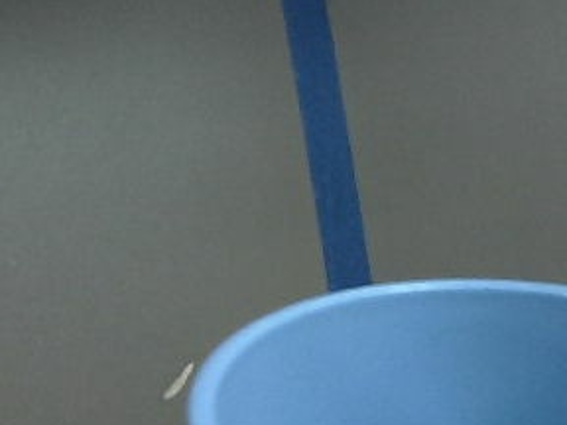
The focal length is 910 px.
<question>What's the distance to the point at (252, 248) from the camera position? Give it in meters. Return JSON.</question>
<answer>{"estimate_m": 0.209}</answer>
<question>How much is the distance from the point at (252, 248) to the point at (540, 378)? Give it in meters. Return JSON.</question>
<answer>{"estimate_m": 0.088}</answer>
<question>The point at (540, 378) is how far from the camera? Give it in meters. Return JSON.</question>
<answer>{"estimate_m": 0.135}</answer>
